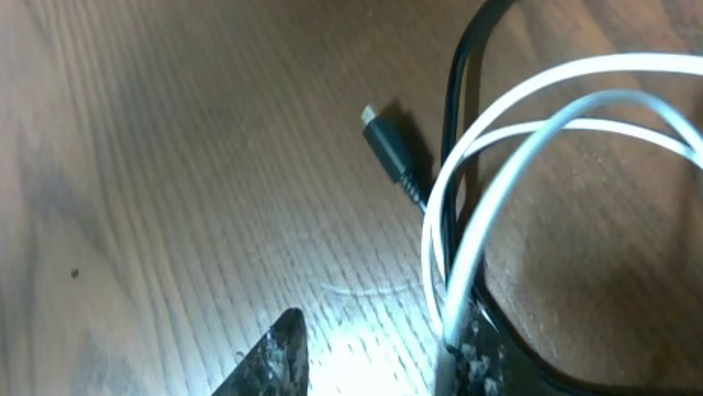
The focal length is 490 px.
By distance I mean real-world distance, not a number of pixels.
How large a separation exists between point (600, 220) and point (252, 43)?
148 mm

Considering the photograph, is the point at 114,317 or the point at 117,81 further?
the point at 117,81

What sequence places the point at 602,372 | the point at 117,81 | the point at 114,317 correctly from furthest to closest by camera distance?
the point at 117,81 > the point at 114,317 > the point at 602,372

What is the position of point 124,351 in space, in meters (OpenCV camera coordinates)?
(-0.094, 0.063, 0.208)

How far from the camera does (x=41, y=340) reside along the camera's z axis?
230mm

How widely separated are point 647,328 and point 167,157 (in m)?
0.187

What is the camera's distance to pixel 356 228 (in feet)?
0.561

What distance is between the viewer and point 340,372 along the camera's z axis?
166 mm

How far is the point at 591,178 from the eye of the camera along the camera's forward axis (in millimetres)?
142

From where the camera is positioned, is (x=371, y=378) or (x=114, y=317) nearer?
(x=371, y=378)

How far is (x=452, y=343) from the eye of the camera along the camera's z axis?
86 millimetres

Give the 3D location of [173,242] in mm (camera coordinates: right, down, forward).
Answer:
(-73, 18, 205)

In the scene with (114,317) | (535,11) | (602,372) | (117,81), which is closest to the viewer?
(602,372)

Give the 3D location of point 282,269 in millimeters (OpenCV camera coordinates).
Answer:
(-25, 26, 181)

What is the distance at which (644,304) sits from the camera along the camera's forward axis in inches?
5.19

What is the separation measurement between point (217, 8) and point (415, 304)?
0.499ft

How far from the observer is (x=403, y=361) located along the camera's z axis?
0.158m

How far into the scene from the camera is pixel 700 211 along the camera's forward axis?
12.9 centimetres

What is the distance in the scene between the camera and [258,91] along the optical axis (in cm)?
19.8

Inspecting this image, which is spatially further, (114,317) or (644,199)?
(114,317)

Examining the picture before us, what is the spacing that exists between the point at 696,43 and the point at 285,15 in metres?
0.143

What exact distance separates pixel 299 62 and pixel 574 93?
0.101 meters
